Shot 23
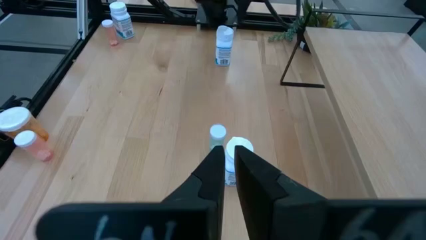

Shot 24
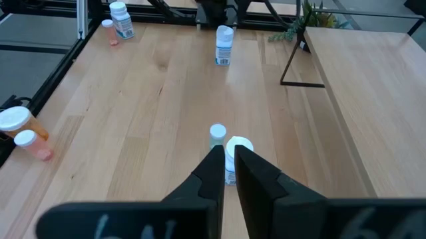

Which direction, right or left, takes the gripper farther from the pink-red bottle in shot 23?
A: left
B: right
B
